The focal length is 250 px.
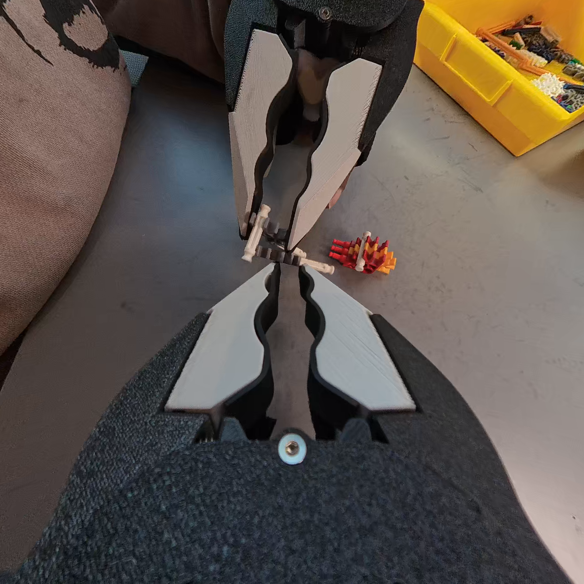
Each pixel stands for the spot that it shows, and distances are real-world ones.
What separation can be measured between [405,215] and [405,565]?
230 mm

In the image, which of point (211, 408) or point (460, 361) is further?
point (460, 361)

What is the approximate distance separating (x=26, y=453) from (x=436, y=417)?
0.631 ft

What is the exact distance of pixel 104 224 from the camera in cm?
17.7

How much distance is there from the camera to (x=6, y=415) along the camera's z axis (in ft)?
0.430

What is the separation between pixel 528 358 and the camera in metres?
0.187

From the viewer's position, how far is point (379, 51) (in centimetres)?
12.2

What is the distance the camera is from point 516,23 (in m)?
0.371

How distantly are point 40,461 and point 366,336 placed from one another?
17.6cm

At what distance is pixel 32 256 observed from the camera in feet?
0.452

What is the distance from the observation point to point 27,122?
5.28 inches

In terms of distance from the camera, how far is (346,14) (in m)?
0.117

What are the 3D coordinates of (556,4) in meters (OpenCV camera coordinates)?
(0.381, -0.415, 0.353)

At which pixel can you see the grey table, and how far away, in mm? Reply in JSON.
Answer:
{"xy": [442, 316], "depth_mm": 190}

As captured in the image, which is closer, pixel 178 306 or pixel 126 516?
pixel 126 516

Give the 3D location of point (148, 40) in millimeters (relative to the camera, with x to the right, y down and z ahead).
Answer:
(-135, -236, 230)

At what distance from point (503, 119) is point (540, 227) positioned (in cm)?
12.2

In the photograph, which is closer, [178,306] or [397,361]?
[397,361]
